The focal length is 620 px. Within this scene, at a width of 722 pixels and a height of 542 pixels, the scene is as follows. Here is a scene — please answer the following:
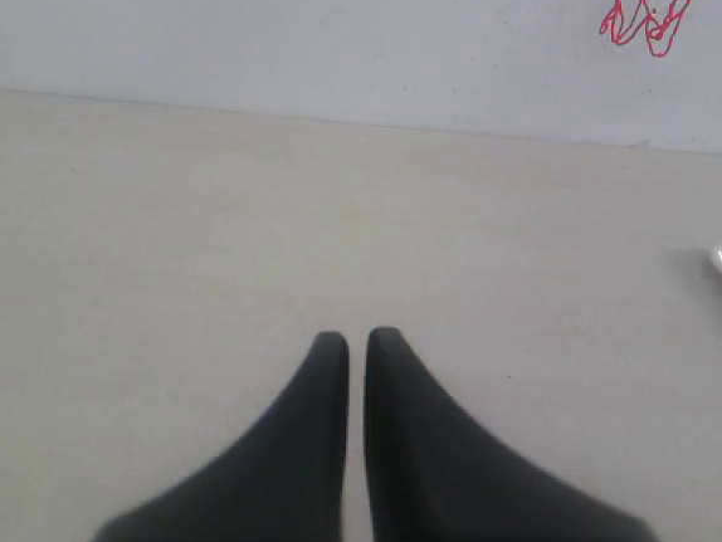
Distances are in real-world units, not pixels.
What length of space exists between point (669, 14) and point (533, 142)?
0.178m

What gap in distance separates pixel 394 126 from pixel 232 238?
0.287 m

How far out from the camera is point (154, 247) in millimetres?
457

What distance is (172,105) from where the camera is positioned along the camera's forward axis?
26.40 inches

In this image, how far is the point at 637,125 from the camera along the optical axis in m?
0.689

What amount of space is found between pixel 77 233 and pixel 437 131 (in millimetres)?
398

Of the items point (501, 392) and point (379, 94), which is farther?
point (379, 94)

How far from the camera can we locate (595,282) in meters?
0.478

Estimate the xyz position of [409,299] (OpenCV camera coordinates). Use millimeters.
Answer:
(34, 20, 439)

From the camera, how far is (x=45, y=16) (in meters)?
0.613

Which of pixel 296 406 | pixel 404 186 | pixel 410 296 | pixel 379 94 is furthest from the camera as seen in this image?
pixel 379 94

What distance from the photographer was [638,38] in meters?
0.627

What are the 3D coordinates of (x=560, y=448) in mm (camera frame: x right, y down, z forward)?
(109, 97, 349)

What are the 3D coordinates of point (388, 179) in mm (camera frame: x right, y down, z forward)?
(26, -87, 583)

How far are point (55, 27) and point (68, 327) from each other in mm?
389

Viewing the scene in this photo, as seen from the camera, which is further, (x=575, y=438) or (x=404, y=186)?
(x=404, y=186)

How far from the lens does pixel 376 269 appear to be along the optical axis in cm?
46.3

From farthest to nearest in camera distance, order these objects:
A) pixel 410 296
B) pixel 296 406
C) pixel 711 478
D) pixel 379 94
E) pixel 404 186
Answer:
1. pixel 379 94
2. pixel 404 186
3. pixel 410 296
4. pixel 711 478
5. pixel 296 406

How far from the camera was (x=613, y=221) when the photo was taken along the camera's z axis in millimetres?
559

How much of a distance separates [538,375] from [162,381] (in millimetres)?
226

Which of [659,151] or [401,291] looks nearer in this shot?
[401,291]

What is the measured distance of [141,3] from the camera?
60.5 centimetres

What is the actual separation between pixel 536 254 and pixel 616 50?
0.283m
